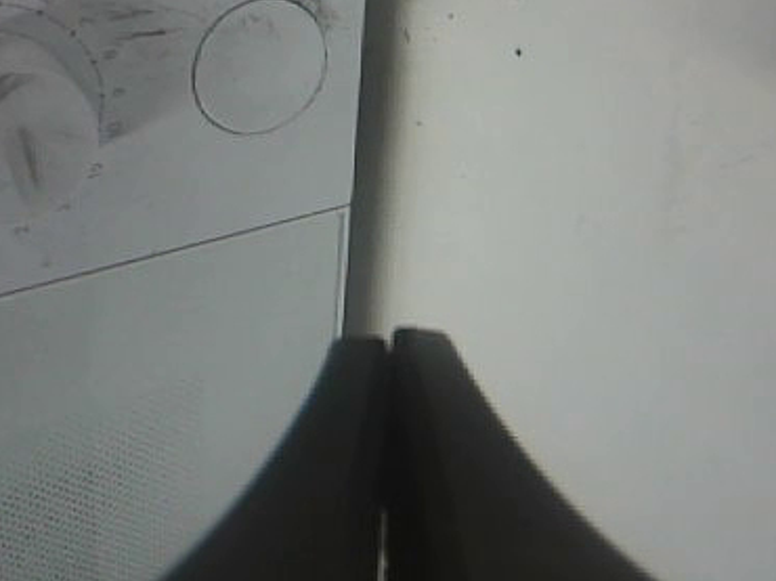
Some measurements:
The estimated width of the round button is 3.5 cm.
